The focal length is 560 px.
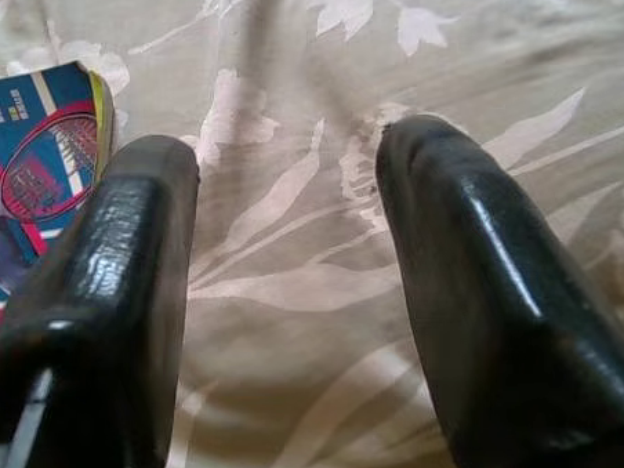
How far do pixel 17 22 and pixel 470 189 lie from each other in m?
0.286

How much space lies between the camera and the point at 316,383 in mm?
200

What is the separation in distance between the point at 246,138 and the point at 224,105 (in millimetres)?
21

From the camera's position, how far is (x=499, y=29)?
263 mm

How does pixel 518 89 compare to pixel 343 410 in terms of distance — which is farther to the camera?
pixel 518 89

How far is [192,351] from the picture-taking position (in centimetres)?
19.7

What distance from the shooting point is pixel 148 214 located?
0.217ft

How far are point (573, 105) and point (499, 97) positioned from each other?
31 millimetres

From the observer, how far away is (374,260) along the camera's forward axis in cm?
21.4

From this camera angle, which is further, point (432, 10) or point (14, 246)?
point (432, 10)

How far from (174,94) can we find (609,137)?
0.615 ft

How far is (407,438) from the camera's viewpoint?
20.5 cm

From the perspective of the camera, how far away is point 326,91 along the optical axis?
0.249 metres

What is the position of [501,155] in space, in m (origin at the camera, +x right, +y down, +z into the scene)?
(0.077, -0.032, 0.229)

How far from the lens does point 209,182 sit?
0.741 ft

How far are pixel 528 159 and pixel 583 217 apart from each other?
3.1 cm

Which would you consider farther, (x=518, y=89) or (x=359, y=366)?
(x=518, y=89)

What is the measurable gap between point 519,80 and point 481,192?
0.200m

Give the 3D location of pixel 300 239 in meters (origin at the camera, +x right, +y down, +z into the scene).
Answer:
(-0.005, 0.002, 0.218)

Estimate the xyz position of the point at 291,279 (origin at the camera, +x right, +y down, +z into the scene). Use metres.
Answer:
(-0.008, 0.017, 0.210)

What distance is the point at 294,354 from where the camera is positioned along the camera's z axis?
0.200 metres
